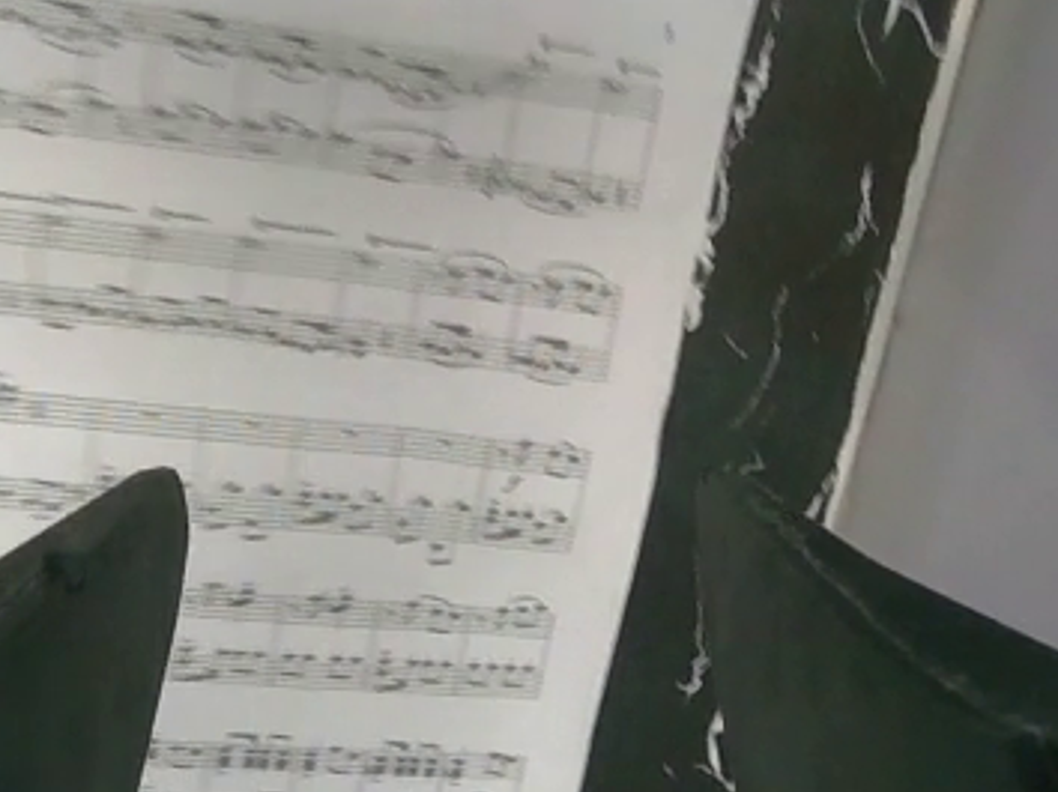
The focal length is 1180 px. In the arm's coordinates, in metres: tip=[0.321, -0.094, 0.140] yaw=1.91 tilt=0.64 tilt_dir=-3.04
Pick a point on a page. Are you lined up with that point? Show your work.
Page: pixel (112, 150)
Going straight down, the gripper lands at: (350, 302)
Gap right in the picture ≈ -0.050 m
Gap up in the picture ≈ 0.036 m
Picture right, in the arm's axes = (cos(yaw), sin(yaw)) = (cos(1.91), sin(1.91)) = (-0.333, 0.943)
Picture up, in the arm's axes = (-sin(yaw), cos(yaw)) = (-0.943, -0.333)
Move = gap right * picture right + gap up * picture up = -0.050 * (-0.333, 0.943) + 0.036 * (-0.943, -0.333) = (-0.017, -0.059) m
Goal = tip + move = (0.321, -0.094) + (-0.017, -0.059) = (0.304, -0.153) m
Length of the move = sqrt((-0.017)^2 + (-0.059)^2) = 0.061 m
Lined up (within 0.02 m)? 0.061 >= 0.02, so no
